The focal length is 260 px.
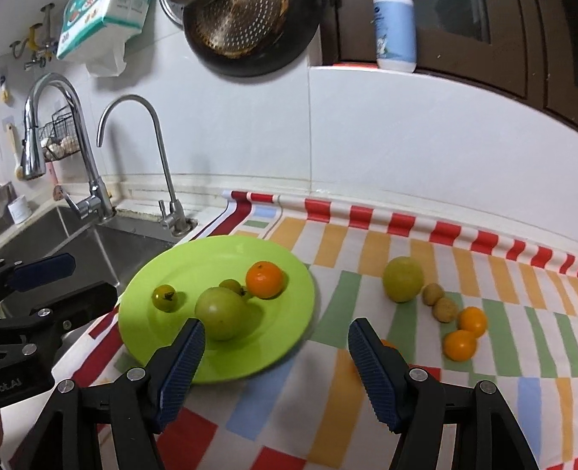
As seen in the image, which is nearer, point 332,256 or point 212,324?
point 212,324

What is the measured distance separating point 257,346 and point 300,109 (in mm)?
328

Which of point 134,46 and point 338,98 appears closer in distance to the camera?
point 338,98

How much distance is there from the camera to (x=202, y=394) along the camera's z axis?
0.184 meters

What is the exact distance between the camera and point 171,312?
0.258m

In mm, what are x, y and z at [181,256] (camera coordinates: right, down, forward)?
(-143, 28, 329)

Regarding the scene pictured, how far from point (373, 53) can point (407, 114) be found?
0.129 metres

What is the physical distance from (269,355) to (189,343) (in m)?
0.129

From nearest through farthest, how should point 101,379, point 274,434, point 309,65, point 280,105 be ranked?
point 274,434
point 101,379
point 309,65
point 280,105

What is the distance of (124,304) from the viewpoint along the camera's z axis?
24.6cm

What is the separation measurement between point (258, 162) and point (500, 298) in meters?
0.431

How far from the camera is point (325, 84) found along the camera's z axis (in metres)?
0.331

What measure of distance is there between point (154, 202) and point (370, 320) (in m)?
0.516

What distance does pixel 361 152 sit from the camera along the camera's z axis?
1.208 feet

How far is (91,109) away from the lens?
0.497m

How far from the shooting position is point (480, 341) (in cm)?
21.0

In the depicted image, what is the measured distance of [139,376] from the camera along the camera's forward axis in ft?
0.215

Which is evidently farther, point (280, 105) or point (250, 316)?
point (280, 105)

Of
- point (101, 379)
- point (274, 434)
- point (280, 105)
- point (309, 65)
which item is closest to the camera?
point (274, 434)

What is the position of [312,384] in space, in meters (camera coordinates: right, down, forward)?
(0.021, 0.126, 0.196)

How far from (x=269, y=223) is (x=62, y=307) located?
0.358 metres

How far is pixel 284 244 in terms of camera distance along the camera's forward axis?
1.236ft

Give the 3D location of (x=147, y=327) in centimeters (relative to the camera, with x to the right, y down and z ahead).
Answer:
(-14.6, 9.4, 23.0)
